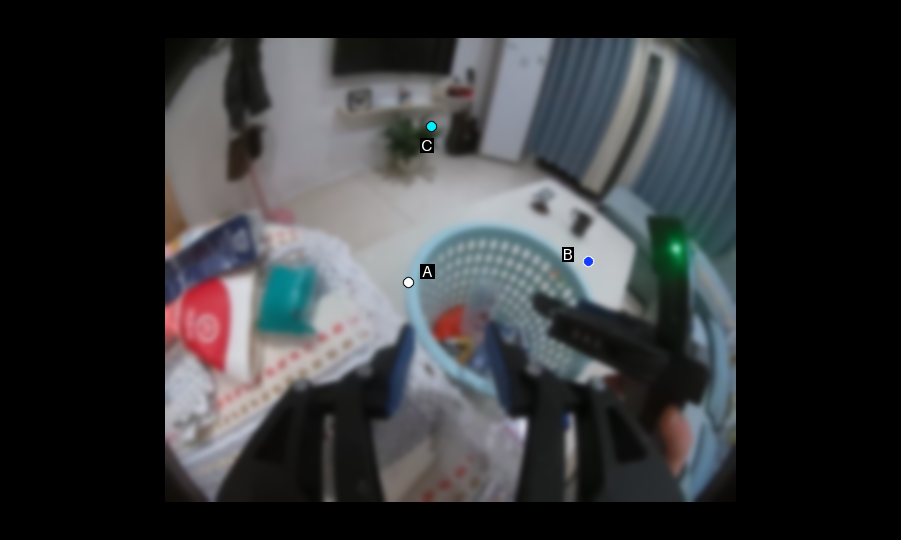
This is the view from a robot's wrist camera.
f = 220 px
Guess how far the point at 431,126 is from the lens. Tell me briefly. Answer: Maybe 145.6 centimetres.
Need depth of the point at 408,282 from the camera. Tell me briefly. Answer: Estimated at 25.4 centimetres.
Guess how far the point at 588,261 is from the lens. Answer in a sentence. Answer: I'd estimate 73.7 centimetres.
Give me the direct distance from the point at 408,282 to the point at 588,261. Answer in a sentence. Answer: It comes to 76.1 centimetres.
